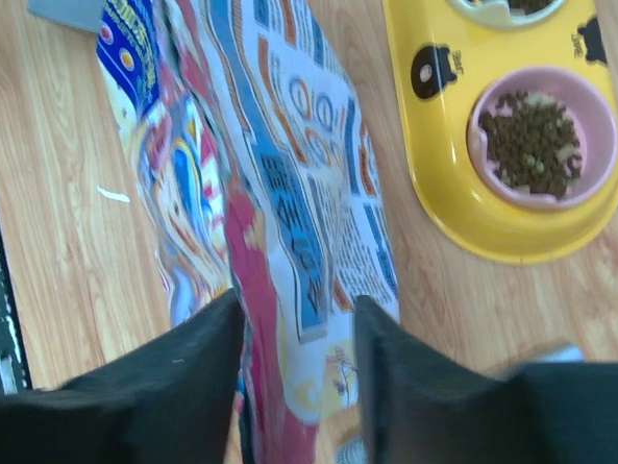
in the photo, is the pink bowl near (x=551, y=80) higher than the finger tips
Yes
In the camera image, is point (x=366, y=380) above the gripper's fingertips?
No
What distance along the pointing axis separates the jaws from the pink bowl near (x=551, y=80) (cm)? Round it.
29 cm
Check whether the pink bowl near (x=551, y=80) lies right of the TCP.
Yes
